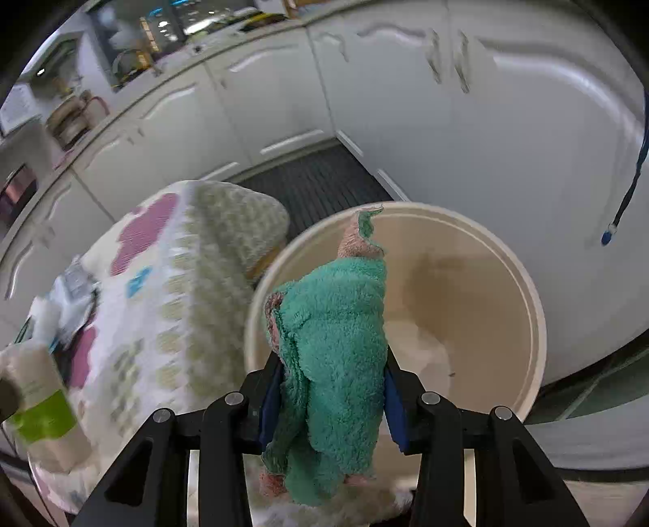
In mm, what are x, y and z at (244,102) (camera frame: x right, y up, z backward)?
(-378, 855, -876)

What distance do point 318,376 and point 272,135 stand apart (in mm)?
1295

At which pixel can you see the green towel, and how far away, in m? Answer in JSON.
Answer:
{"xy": [333, 345], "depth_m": 0.092}

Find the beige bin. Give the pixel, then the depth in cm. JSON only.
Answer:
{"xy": [523, 284], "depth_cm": 17.8}

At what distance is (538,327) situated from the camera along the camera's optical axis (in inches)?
6.04

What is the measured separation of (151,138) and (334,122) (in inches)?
36.65

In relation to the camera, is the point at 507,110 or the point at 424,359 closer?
the point at 507,110

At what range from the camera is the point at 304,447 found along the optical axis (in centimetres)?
8.6

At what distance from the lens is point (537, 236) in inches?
10.30

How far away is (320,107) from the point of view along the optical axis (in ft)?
3.298

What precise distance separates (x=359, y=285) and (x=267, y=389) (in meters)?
0.054

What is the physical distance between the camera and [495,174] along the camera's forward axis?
301 millimetres

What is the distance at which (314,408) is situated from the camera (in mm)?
89

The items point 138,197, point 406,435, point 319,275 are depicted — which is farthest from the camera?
point 138,197

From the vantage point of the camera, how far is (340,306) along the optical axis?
98mm

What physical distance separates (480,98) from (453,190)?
0.228 meters

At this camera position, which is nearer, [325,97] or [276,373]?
[276,373]

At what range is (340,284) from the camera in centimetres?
10.2

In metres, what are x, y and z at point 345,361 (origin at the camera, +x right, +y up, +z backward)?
(0.007, -0.027, -0.089)
